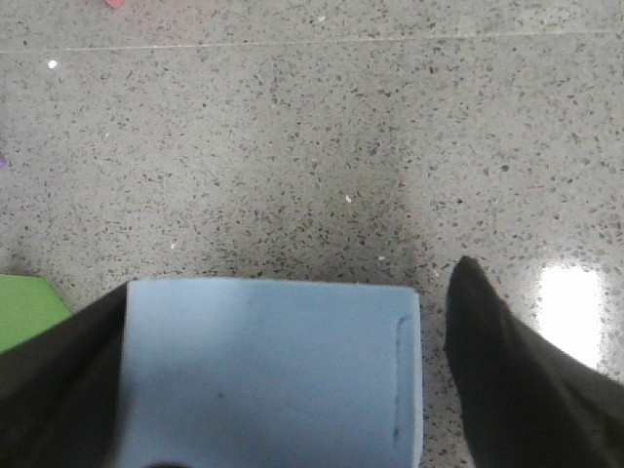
- What's the distance from my viewpoint to the spot at pixel x=419, y=90? Use cm.
- roughly 22.3 cm
- From where the camera is, is the spot at pixel x=586, y=109 the more distant one compared to the spot at pixel x=89, y=317? Answer yes or no.
- yes
- What depth does the camera see the spot at pixel x=331, y=205 at? Use cm.
- roughly 22.3 cm
- Say the depth of the spot at pixel x=474, y=250. Use cm.
- roughly 20.2 cm
- The spot at pixel x=89, y=317 to the spot at pixel x=419, y=90, how far? Use cm.
- roughly 18.1 cm
